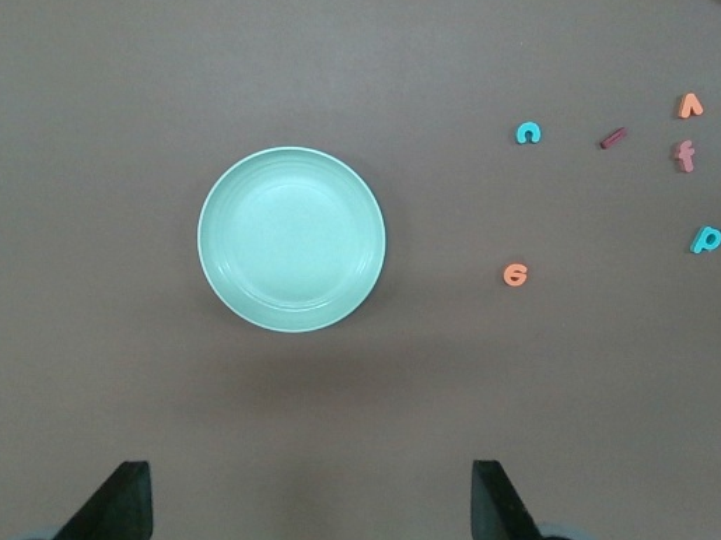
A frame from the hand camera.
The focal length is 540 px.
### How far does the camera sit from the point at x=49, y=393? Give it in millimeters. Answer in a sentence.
The image puts the point at x=49, y=393 at a depth of 620 mm.

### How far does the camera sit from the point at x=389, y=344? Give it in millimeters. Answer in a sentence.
The image puts the point at x=389, y=344 at a depth of 623 mm.

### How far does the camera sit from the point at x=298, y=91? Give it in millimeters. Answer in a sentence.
The image puts the point at x=298, y=91 at a depth of 561 mm.

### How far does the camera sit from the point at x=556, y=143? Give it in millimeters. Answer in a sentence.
The image puts the point at x=556, y=143 at a depth of 582 mm.

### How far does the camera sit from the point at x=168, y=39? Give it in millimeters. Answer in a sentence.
The image puts the point at x=168, y=39 at a depth of 545 mm.

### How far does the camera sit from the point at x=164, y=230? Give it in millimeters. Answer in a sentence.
The image puts the point at x=164, y=230 at a depth of 585 mm.

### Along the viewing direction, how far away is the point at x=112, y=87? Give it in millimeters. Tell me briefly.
The depth of the point at x=112, y=87 is 552 mm.

